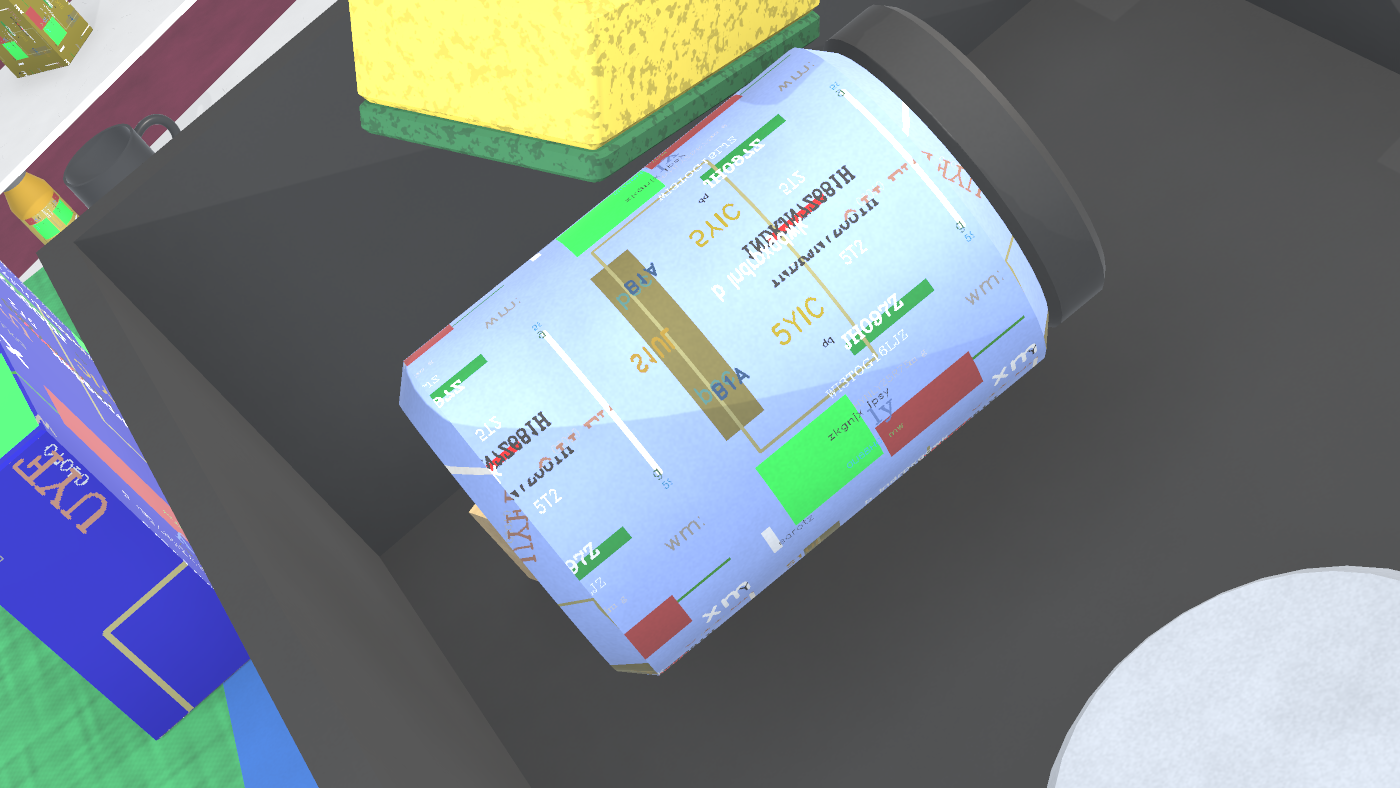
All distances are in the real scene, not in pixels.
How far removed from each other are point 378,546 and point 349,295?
0.070m

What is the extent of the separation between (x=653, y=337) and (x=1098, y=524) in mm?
102

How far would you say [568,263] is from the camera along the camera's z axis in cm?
46.5

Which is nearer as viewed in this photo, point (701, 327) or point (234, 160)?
point (701, 327)

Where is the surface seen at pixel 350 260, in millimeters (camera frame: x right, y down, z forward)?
(-82, -31, 568)

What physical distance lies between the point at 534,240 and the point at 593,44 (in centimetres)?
15.7

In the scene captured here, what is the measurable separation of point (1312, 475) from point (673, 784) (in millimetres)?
143

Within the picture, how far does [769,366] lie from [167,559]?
0.204 metres

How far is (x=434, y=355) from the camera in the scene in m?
0.468

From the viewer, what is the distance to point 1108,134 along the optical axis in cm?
56.6

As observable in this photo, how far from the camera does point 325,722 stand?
37.8 centimetres

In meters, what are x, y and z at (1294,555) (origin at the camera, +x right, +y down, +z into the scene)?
(0.111, 0.030, 0.455)

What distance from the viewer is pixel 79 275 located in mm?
525

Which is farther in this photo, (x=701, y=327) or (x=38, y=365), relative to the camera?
(x=38, y=365)

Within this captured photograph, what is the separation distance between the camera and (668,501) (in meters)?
0.449

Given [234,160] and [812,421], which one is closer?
[812,421]

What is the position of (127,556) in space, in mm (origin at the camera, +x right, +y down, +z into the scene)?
(-137, 39, 583)

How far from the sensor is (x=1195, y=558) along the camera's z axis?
46.7cm

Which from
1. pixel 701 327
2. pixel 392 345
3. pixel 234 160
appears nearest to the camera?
pixel 701 327

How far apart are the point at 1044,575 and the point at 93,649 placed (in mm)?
241

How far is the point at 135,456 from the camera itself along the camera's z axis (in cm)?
65.9

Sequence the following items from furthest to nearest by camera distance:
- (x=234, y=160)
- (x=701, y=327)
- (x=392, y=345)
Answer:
(x=392, y=345) → (x=234, y=160) → (x=701, y=327)

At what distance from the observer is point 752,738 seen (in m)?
0.497
